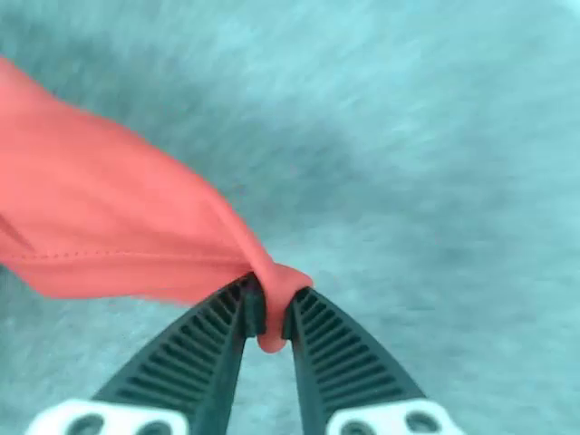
does the spot at 91,255 sit closer to the lens than the spot at 448,287 does Yep.
What's the z-distance of the spot at 558,164 from the camera? 29.4 cm.
What's the length of the vector from the spot at 374,360 to the spot at 91,255? 11.9 cm.
